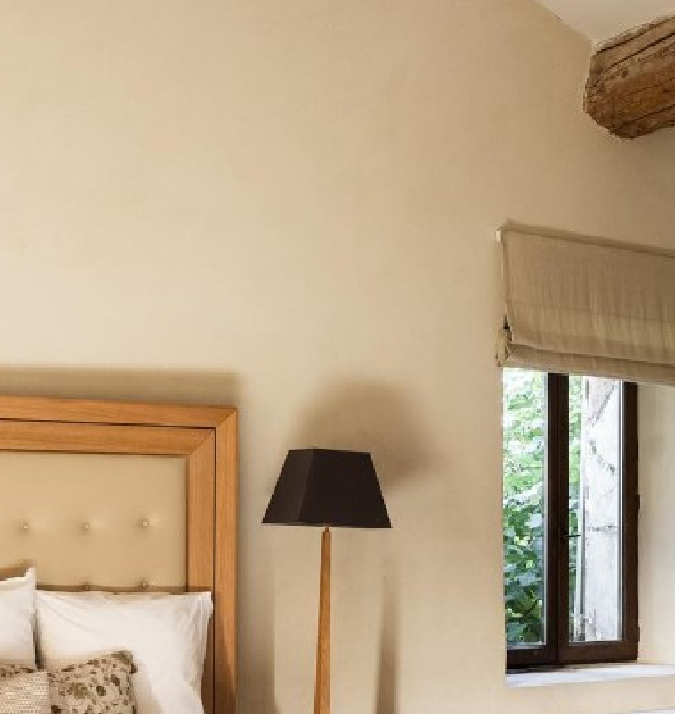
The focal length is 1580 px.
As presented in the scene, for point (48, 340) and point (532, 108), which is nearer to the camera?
point (48, 340)

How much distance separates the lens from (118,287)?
4517 mm

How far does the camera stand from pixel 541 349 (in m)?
5.26

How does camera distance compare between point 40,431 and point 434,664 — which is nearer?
point 40,431

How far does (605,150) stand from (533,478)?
3.99ft

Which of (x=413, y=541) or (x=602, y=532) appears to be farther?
(x=602, y=532)

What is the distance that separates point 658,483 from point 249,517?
1.97m

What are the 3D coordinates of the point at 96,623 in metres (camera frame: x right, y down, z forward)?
(-0.63, 0.69, 4.16)

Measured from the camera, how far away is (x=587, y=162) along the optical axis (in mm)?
5476

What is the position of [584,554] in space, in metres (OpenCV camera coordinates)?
(0.93, 0.74, 5.91)

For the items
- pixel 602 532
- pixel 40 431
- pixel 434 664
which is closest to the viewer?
pixel 40 431

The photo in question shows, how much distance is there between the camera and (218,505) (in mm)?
4557

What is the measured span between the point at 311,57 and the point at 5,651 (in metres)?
2.05

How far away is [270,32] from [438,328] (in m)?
1.08

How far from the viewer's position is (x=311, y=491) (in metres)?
4.42

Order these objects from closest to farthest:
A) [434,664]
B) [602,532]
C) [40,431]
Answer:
[40,431]
[434,664]
[602,532]

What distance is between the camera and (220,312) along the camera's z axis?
4.69m

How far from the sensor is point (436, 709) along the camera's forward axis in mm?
5022

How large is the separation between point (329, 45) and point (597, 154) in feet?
3.66

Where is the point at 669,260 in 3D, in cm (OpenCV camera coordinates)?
(118, -34, 560)

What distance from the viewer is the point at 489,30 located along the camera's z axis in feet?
17.4

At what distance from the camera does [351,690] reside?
4.86m

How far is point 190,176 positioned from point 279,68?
0.48m
